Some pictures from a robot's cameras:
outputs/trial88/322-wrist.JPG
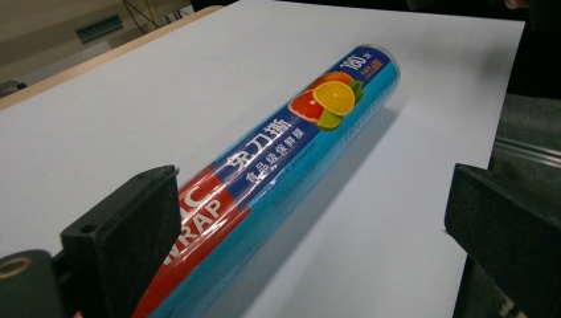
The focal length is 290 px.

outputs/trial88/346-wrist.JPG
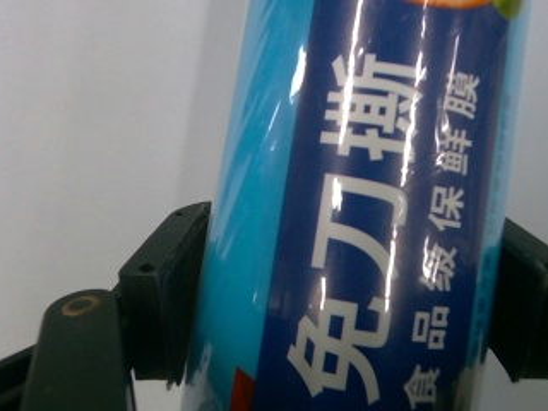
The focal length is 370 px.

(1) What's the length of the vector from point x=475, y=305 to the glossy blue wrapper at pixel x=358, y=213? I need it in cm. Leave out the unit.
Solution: 3
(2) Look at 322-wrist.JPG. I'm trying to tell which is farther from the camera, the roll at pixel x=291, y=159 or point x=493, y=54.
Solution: point x=493, y=54
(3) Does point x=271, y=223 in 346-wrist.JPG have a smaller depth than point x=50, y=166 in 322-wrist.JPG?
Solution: Yes
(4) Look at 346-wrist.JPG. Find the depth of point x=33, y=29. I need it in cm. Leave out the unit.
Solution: 13
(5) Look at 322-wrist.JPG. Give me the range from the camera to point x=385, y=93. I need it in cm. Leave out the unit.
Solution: 24
